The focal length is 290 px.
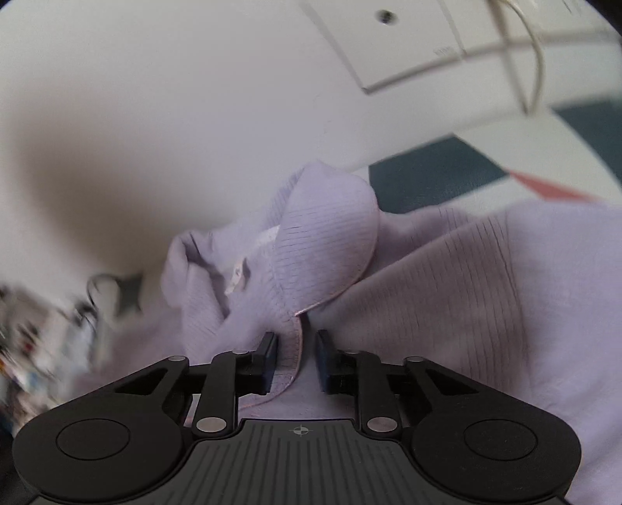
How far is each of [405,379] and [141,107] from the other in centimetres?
28.9

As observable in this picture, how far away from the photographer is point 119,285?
0.45 meters

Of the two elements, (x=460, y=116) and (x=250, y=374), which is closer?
(x=250, y=374)

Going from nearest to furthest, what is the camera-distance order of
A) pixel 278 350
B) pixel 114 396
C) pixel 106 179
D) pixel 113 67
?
pixel 114 396 → pixel 278 350 → pixel 113 67 → pixel 106 179

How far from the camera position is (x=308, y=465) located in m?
0.05

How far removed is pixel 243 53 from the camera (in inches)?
6.94

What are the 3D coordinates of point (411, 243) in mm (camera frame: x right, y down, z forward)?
(57, -12, 140)

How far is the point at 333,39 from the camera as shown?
0.534 ft

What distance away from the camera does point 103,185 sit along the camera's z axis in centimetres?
29.5

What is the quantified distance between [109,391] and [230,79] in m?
0.23

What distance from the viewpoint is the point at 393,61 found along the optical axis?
169 millimetres

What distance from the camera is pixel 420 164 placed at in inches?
7.52

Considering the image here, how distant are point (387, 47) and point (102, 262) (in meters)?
0.53

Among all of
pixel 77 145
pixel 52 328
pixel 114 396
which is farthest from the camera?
pixel 52 328

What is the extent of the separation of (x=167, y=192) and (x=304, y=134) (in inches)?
6.76

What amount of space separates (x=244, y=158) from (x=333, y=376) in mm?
227

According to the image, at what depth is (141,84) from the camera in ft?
0.64

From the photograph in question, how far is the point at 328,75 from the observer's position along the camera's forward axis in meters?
0.19

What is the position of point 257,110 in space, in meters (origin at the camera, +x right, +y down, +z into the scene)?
(-0.034, -0.132, 0.218)

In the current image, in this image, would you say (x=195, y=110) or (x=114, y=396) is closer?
(x=114, y=396)

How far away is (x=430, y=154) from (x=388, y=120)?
5.0 cm

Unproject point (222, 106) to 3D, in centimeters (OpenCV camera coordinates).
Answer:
(-6.4, -13.8, 21.7)

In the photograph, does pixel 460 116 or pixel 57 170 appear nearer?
pixel 460 116
